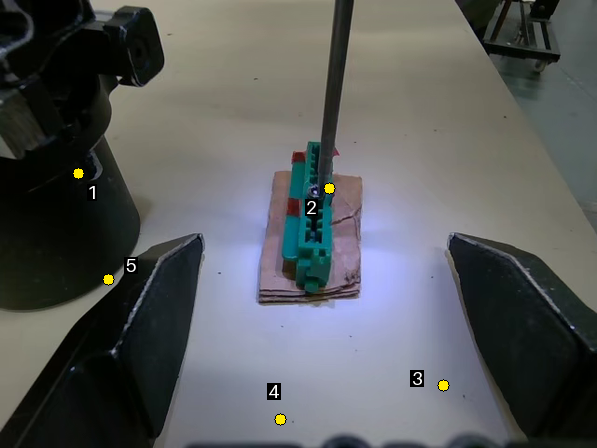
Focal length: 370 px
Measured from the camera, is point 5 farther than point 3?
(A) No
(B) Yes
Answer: (B)
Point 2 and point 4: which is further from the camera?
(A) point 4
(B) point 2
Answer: (B)
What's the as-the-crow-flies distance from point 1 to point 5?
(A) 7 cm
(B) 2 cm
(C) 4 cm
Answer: (C)
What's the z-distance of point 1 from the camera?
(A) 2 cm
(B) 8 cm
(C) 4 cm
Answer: (B)
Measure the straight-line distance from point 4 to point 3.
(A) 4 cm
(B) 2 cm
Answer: (A)
